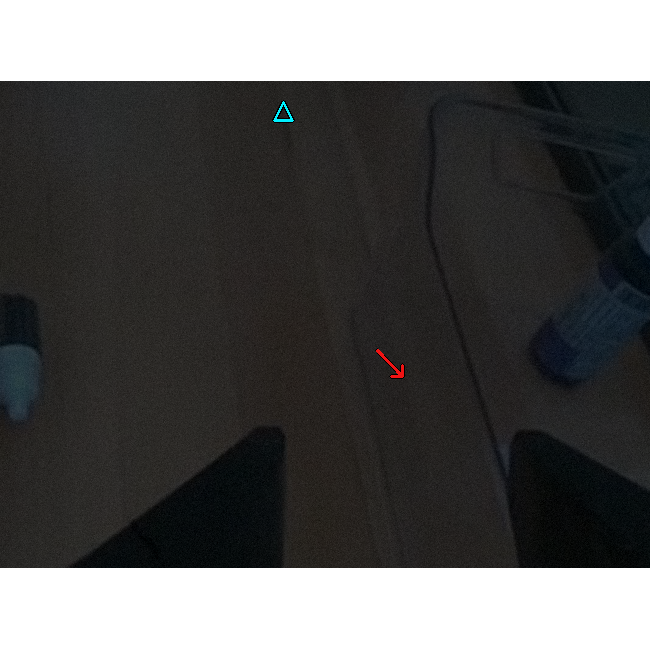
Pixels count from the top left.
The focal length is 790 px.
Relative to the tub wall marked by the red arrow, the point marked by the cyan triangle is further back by 9.5 centimeters.
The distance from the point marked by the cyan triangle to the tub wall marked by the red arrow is 18.3 centimeters.
